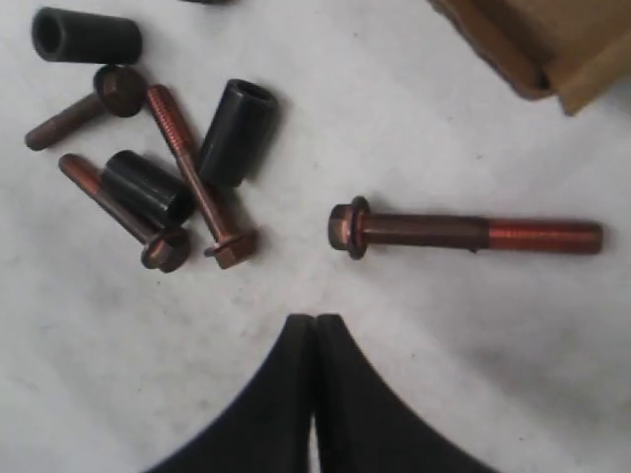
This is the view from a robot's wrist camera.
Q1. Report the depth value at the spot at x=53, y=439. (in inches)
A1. 11.4 inches

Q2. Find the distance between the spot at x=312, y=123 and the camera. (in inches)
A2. 6.5 inches

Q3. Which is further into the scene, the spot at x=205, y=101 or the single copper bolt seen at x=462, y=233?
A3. the spot at x=205, y=101

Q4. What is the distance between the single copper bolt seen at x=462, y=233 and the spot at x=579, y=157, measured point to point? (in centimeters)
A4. 3.6 centimeters

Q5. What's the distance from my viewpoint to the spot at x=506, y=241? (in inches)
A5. 5.4 inches

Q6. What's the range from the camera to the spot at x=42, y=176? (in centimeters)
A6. 24.1 centimeters

